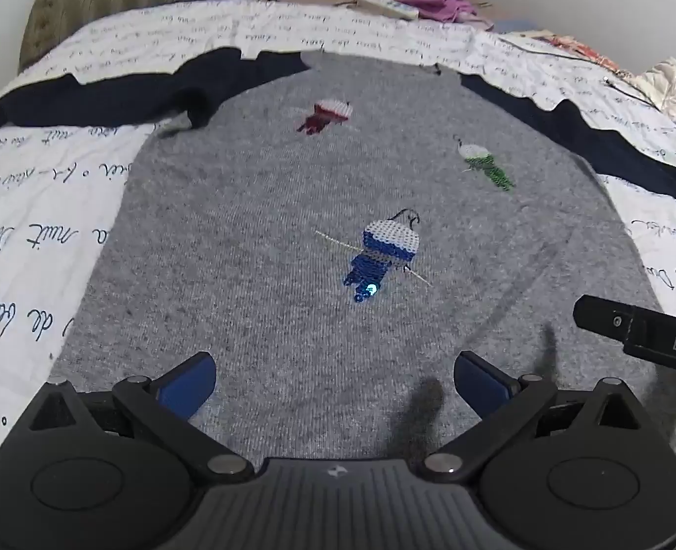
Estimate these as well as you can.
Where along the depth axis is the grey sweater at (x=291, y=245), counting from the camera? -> 8.2 inches.
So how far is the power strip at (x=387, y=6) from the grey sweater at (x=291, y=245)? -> 33.5 inches.
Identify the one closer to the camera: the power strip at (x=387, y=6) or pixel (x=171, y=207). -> Pixel (x=171, y=207).
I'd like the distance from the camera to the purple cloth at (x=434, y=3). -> 30.5 inches.
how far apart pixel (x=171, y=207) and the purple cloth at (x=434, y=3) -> 38.0 inches.
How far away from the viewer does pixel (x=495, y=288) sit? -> 8.1 inches.
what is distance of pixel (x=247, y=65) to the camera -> 13.9 inches.
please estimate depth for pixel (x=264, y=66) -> 14.1 inches.
